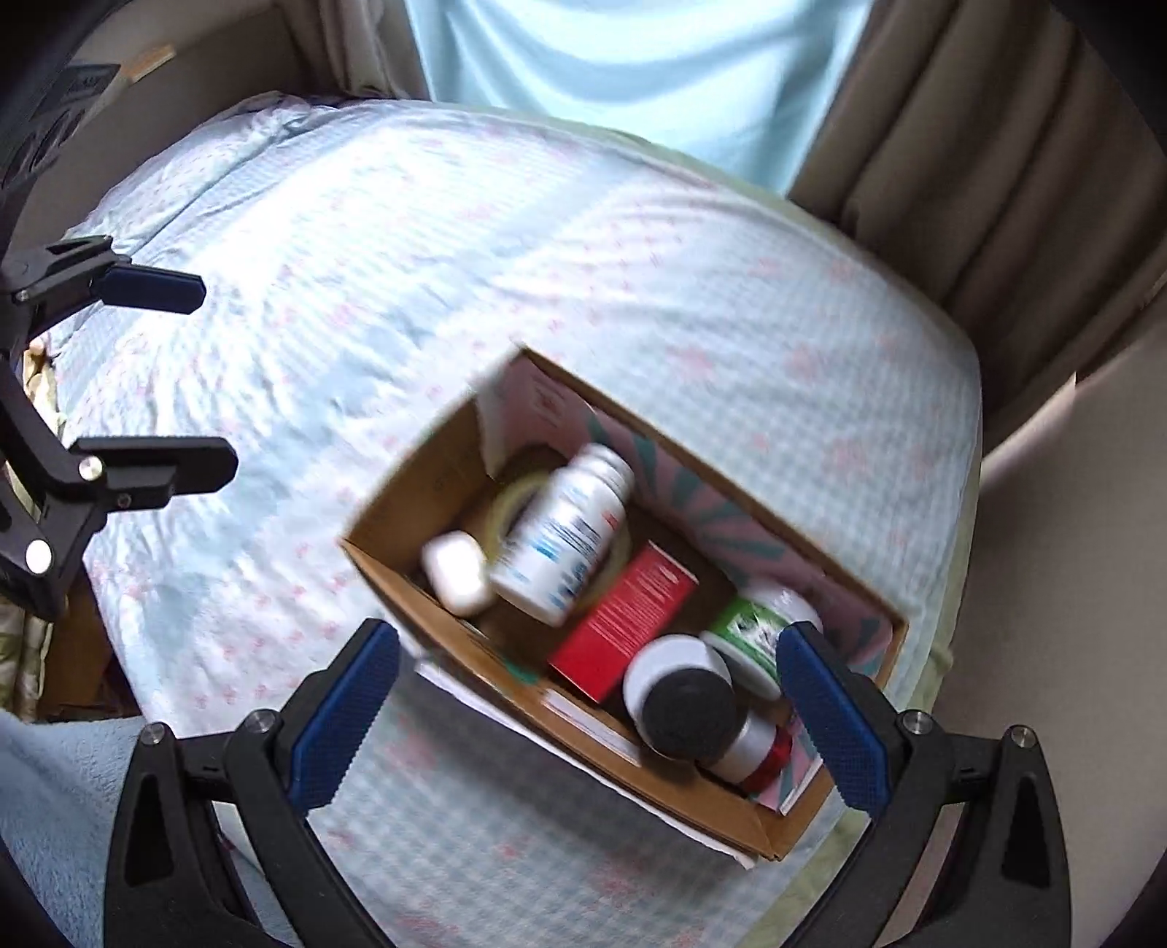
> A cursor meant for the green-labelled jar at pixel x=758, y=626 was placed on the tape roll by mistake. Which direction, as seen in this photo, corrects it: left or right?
Right.
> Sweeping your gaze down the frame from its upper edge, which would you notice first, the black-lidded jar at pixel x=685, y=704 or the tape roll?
The tape roll.
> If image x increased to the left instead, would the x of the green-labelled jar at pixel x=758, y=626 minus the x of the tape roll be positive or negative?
Negative.
